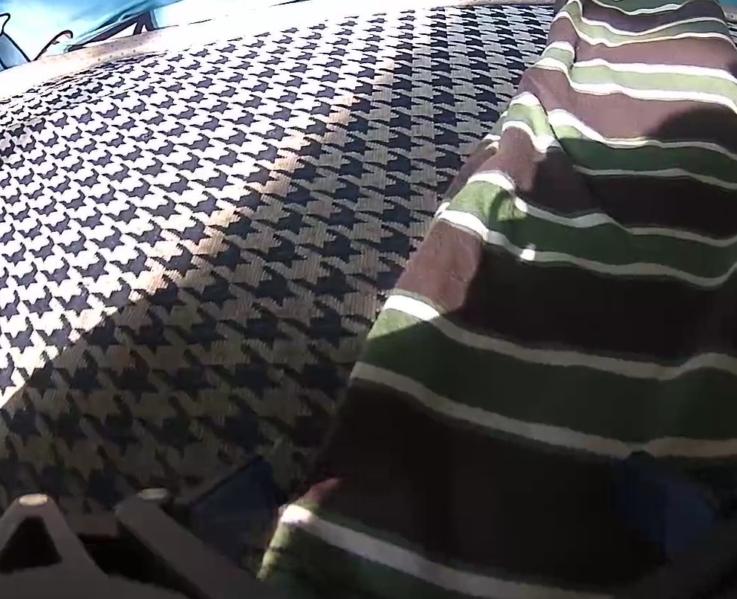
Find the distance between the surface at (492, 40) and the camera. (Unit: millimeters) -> 372 mm.
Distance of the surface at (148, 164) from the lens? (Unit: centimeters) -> 31.6 cm.
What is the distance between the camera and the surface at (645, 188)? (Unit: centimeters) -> 22.8 cm.
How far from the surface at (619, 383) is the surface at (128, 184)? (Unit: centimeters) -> 28.2 cm.
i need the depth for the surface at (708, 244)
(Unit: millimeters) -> 198 mm.
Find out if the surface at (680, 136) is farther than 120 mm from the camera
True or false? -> True.
